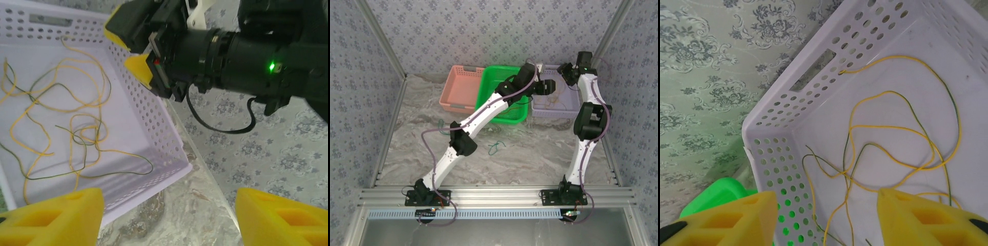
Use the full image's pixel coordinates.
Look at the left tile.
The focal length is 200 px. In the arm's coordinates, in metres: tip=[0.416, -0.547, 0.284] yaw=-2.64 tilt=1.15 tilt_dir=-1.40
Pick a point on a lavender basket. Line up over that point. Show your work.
Lavender basket: pixel (154, 117)
Where the gripper would land: (57, 237)
Error right in the picture ≈ 0.107 m
Error up in the picture ≈ 0.208 m
Picture right, in the arm's axes = (cos(yaw), sin(yaw)) = (cos(-2.64), sin(-2.64)) = (-0.877, -0.481)
Picture up, in the arm's axes = (-sin(yaw), cos(yaw)) = (0.481, -0.877)
Move = error right · picture right + error up · picture up = 0.107 · (-0.877, -0.481) + 0.208 · (0.481, -0.877) = (0.006, -0.234) m
New position = tip + move = (0.416, -0.547) + (0.006, -0.234) = (0.422, -0.781) m
Length of the move = √(0.006² + (-0.234)²) = 0.234 m
Lined up before the move (within 0.02 m)? 0.234 ≥ 0.02, so no
